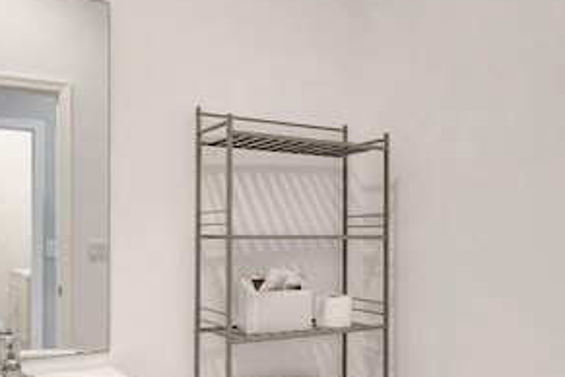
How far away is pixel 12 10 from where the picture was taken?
5.23 feet

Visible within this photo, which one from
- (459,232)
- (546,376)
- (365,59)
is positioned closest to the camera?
(546,376)

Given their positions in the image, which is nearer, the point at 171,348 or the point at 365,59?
the point at 171,348

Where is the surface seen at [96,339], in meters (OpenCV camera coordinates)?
(-0.54, 0.44, 1.62)

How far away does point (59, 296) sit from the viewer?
1596 millimetres

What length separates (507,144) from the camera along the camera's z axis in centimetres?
164

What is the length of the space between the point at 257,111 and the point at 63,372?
3.34 feet

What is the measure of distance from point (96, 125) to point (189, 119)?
29 centimetres

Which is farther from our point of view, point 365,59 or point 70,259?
point 365,59

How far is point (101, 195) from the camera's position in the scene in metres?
1.66

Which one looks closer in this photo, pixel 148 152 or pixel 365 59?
pixel 148 152

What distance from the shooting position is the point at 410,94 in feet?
6.50

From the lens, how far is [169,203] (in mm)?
1775

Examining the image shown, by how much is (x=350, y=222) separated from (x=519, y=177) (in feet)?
2.26

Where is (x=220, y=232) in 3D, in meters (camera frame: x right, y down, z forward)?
(-0.21, 0.15, 1.86)

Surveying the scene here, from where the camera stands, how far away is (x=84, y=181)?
165cm

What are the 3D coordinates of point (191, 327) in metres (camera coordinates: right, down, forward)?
(-0.29, 0.44, 1.77)

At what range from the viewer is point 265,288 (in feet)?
5.66

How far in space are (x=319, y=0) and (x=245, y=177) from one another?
0.72m

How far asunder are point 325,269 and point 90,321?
86 centimetres

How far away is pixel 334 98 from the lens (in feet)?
7.06

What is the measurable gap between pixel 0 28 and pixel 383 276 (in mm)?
1390

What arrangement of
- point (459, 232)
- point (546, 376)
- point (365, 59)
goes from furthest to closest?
1. point (365, 59)
2. point (459, 232)
3. point (546, 376)
